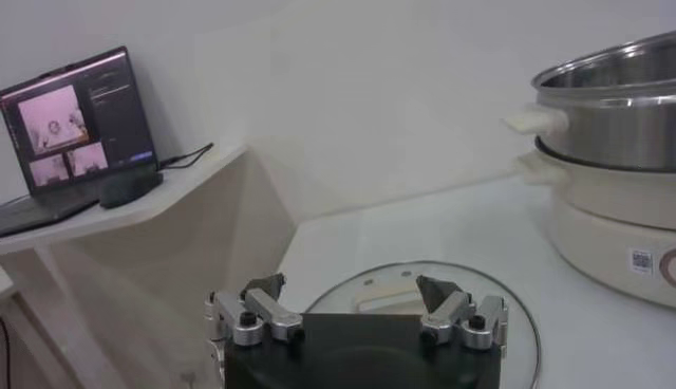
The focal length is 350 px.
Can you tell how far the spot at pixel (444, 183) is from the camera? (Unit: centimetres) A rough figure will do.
about 73 centimetres
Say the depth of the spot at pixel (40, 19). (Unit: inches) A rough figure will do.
about 28 inches
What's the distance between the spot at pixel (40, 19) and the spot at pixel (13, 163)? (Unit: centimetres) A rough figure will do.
about 35 centimetres
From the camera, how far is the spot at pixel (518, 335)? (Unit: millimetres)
about 358 millimetres
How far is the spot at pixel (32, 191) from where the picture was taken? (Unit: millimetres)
about 795 millimetres
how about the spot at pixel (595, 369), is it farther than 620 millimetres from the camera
no
